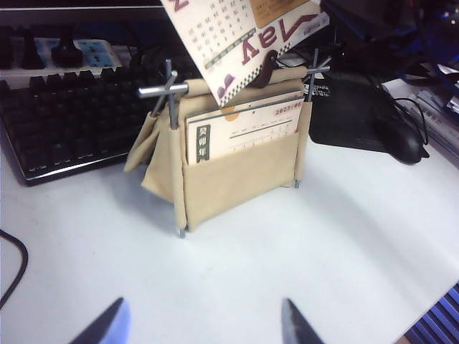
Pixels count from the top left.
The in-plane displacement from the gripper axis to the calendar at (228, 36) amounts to 0.1 inches right and 1.9 inches up.
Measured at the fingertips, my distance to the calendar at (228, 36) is 8.8 inches.
